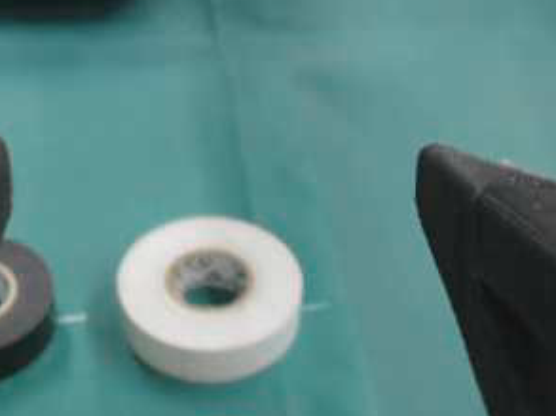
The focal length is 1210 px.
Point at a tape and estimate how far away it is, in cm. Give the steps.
Pixel: (207, 283)
Edges: (118, 299), (300, 299)
Size in pixels = 300 - 118 = 182 px
True size ≈ 7.5 cm
Depth = focal length * true size / size in pixels = 1210 * 7.5 / 182 = 49.9 cm
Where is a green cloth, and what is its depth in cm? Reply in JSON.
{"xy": [270, 88], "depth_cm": 65.5}
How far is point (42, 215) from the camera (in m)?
0.570
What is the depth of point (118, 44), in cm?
69.1
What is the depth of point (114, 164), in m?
0.602
